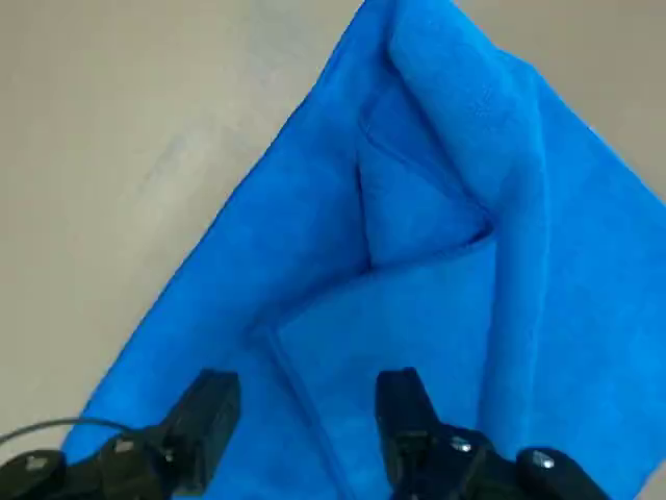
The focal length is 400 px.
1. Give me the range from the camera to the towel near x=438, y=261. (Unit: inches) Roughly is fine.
approximately 9in
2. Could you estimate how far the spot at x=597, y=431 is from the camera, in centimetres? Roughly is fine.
approximately 27cm
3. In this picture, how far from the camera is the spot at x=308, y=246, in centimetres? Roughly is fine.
approximately 22cm
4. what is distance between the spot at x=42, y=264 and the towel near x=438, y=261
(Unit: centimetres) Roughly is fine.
approximately 21cm
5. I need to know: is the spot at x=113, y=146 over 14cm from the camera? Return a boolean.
true
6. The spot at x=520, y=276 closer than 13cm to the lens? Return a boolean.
false
